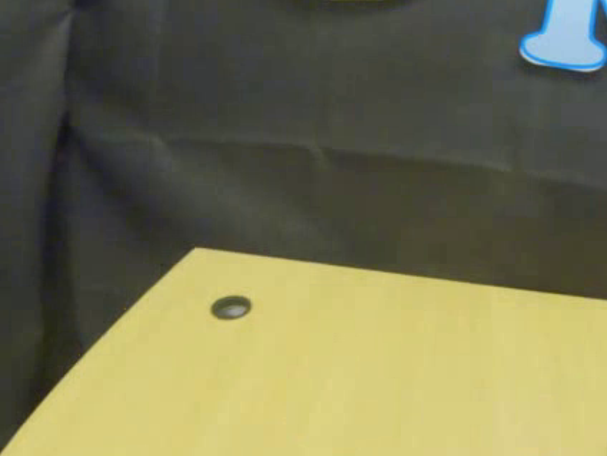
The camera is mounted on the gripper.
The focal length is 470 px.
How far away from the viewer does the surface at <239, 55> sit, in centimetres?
75.9 centimetres
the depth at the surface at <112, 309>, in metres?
1.058 metres
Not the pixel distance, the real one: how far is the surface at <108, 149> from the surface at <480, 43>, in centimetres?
76.3 centimetres
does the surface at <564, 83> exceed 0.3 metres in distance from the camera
yes
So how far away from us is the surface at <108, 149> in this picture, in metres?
0.921 metres
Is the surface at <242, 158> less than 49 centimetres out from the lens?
no
